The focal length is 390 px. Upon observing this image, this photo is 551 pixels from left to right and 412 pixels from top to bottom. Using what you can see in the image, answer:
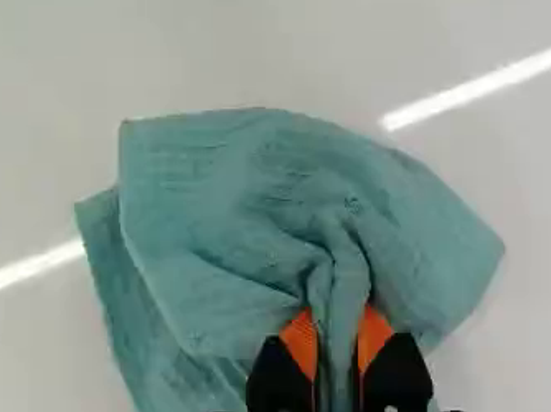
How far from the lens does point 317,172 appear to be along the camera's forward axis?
0.598 ft

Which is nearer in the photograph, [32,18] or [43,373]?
[43,373]

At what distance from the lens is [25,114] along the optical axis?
0.271 m

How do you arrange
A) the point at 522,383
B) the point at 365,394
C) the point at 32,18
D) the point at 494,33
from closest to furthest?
the point at 365,394 < the point at 522,383 < the point at 494,33 < the point at 32,18

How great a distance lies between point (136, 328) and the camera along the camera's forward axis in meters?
0.206

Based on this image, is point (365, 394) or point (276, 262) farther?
point (276, 262)

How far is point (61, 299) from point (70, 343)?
0.025m

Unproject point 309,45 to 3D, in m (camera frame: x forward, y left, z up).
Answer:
(0.257, -0.023, 0.098)

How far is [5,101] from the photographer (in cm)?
27.6

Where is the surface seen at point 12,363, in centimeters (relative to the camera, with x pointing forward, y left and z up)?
(23.0, 14.4, -8.8)

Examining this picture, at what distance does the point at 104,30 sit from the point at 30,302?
0.565 feet

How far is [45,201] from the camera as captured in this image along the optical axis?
0.831 ft

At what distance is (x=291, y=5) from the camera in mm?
266

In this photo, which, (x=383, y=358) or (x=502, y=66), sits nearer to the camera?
(x=383, y=358)

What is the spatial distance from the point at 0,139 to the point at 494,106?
0.297 meters

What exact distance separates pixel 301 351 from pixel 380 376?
0.027 meters

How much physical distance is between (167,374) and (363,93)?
19.2cm

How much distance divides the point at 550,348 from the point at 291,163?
0.554ft

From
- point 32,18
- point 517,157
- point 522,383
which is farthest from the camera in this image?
point 32,18

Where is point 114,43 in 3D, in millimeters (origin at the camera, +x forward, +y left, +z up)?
(276, 98, 99)

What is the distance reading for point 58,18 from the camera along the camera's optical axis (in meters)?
0.287

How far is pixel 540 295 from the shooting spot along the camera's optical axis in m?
0.194

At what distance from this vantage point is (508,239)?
205 mm
